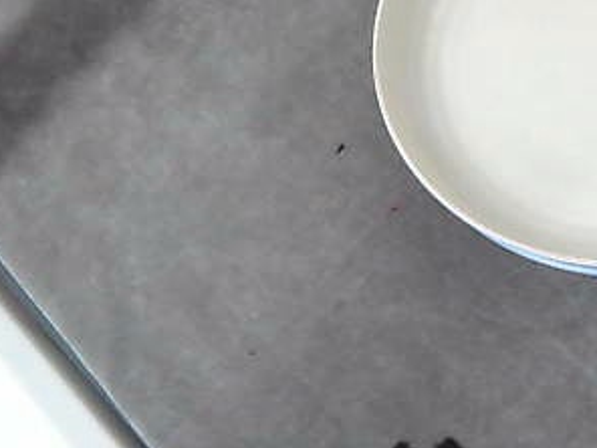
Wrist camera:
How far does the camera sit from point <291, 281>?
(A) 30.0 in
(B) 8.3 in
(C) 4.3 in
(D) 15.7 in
D

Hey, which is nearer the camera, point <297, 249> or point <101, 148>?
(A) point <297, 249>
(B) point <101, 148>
A

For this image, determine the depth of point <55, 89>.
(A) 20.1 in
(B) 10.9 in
A

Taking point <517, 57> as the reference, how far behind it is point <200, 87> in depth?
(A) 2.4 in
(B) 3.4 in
B

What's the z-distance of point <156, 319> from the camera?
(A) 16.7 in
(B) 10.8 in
A

